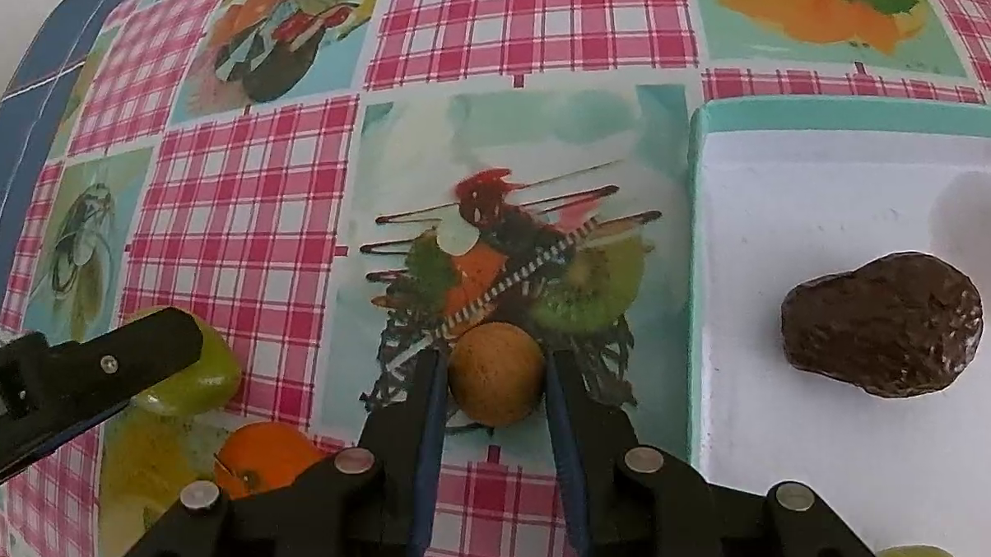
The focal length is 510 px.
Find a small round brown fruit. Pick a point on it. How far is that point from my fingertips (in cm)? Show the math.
Where the fingertips would meet: at (495, 374), depth ≈ 12.9 cm
Small round brown fruit: at (495, 373), depth ≈ 12.1 cm
Forward = object depth - fingertip depth = 12.1 - 12.9 = -0.8 cm
Right of the fingertips ≈ 0.0 cm
Down from the fingertips ≈ -0.3 cm
Total distance = √(forward² + right² + down²) = √((-0.8)² + 0.0² + (-0.3)²) = 0.9 cm
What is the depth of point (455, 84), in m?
0.177
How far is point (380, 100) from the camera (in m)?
0.184
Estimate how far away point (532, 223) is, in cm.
15.4
